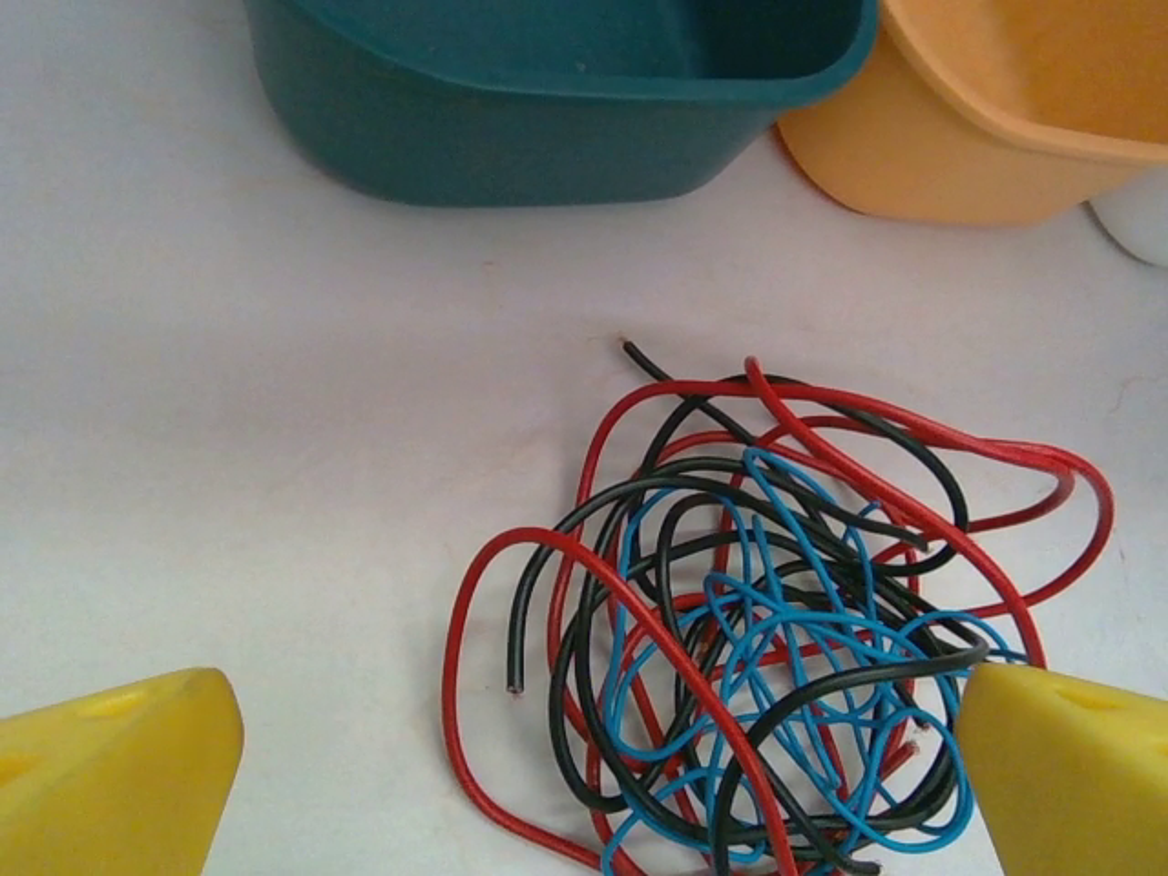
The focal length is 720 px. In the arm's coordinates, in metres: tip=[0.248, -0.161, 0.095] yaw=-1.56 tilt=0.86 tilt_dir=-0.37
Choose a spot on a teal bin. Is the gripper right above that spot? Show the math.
Teal bin: pixel (427, 101)
Where the gripper would land: (461, 697)
Error right in the picture ≈ -0.025 m
Error up in the picture ≈ 0.112 m
Picture right, in the arm's axes = (cos(yaw), sin(yaw)) = (cos(-1.56), sin(-1.56)) = (0.011, -1.000)
Picture up, in the arm's axes = (-sin(yaw), cos(yaw)) = (1.000, 0.011)
Move = error right * picture right + error up * picture up = -0.025 * (0.011, -1.000) + 0.112 * (1.000, 0.011) = (0.112, 0.026) m
Goal = tip + move = (0.248, -0.161) + (0.112, 0.026) = (0.360, -0.135) m
Distance to move = sqrt(0.112^2 + 0.026^2) = 0.115 m
Lined up (within 0.02 m)? 0.115 >= 0.02, so no
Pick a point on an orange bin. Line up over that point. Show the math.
Orange bin: pixel (991, 110)
Where the gripper would land: (461, 697)
Error right in the picture ≈ 0.124 m
Error up in the picture ≈ 0.151 m
Picture right, in the arm's axes = (cos(yaw), sin(yaw)) = (cos(-1.56), sin(-1.56)) = (0.011, -1.000)
Picture up, in the arm's axes = (-sin(yaw), cos(yaw)) = (1.000, 0.011)
Move = error right * picture right + error up * picture up = 0.124 * (0.011, -1.000) + 0.151 * (1.000, 0.011) = (0.152, -0.122) m
Goal = tip + move = (0.248, -0.161) + (0.152, -0.122) = (0.400, -0.283) m
Distance to move = sqrt(0.152^2 + (-0.122)^2) = 0.195 m
Lined up before moving (within 0.02 m)? 0.195 >= 0.02, so no
